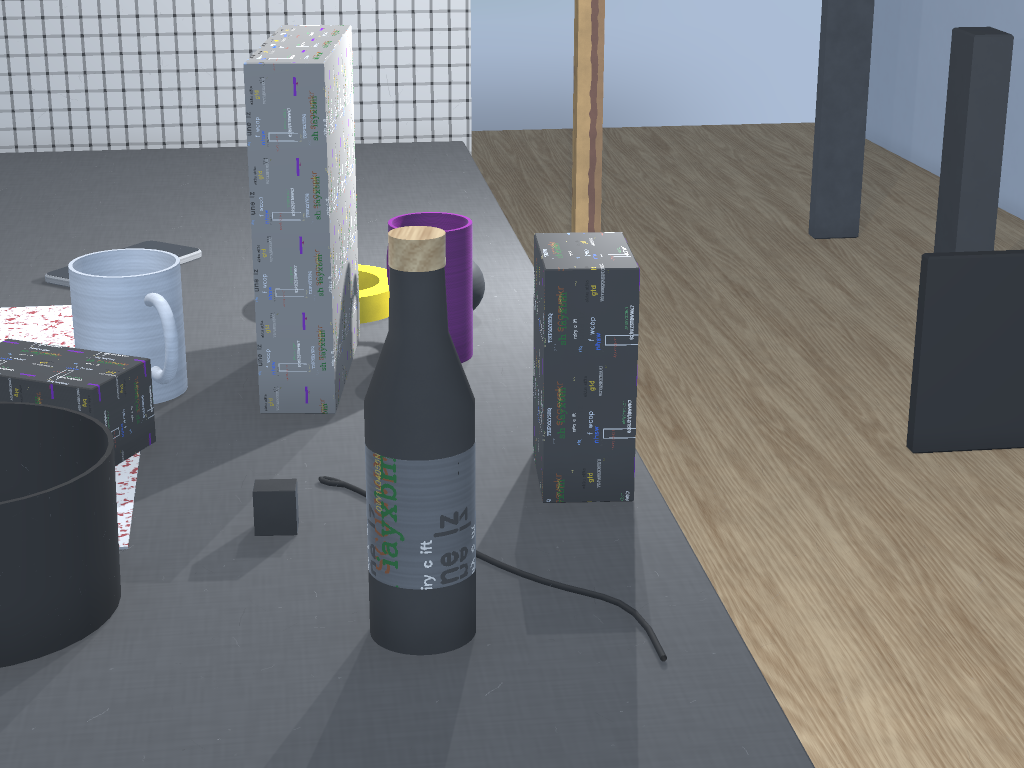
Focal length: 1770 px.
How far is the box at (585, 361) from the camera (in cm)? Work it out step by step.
Actual span ≈ 18.1 cm
Endpoints: (584, 501), (587, 232)
Apparent span = √((587 − 584)² + (501 − 232)²) = 269 px
Distance from the camera = focal length × actual span ÷ apparent span = 1770 × 18.1 ÷ 269 = 119.1 cm
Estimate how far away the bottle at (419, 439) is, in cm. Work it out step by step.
Actual span ≈ 23.5 cm
Endpoints: (416, 226), (423, 654)
Apparent span = √((423 − 416)² + (654 − 226)²) = 428 px
Distance from the camera = focal length × actual span ÷ apparent span = 1770 × 23.5 ÷ 428 = 97.2 cm
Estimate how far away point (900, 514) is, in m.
2.856
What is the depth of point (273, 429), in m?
1.301
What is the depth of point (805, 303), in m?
3.978
